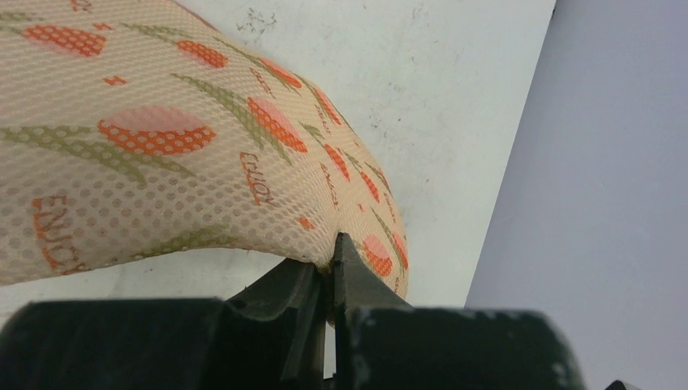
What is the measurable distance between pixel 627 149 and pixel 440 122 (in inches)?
13.17

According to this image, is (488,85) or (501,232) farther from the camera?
(501,232)

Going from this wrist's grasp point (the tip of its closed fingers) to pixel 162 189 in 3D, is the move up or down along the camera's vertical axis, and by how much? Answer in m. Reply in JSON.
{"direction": "up", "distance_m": 0.019}

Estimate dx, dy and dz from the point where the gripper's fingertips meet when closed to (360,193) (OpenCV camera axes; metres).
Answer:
(0.015, -0.020, 0.040)

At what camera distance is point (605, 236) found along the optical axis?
55.8 centimetres

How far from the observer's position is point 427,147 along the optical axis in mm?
477

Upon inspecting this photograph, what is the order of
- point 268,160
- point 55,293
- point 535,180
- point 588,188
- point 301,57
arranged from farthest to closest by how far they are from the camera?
point 535,180 → point 588,188 → point 301,57 → point 55,293 → point 268,160

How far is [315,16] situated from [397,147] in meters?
0.180

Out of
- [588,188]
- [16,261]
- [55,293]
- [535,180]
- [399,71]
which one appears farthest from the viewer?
[535,180]

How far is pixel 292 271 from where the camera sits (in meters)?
0.098

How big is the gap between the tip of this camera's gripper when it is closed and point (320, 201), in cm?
2.5

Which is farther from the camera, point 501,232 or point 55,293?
point 501,232

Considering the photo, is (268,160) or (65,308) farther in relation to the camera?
(268,160)

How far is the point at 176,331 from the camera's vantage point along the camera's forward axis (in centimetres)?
3.2

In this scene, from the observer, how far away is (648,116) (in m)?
0.550

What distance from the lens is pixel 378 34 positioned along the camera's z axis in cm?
38.1

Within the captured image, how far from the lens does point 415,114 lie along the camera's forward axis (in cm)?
44.8

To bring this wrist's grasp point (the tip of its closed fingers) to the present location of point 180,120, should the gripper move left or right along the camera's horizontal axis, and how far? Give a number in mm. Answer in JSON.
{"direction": "left", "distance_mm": 44}

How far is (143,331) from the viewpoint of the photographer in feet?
0.104

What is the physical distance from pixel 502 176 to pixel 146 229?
25.26 inches

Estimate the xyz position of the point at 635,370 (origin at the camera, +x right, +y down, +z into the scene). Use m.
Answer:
(0.426, 0.248, 0.504)

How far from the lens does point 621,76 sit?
587mm

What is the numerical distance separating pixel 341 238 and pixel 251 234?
4.0cm

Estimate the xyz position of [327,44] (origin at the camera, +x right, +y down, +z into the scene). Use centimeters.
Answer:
(-1.4, -15.2, 34.3)

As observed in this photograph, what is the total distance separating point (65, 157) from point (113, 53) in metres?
0.053

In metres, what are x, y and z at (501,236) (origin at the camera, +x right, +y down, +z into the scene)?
(0.307, 0.072, 0.673)

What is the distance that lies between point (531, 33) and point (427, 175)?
1.137 feet
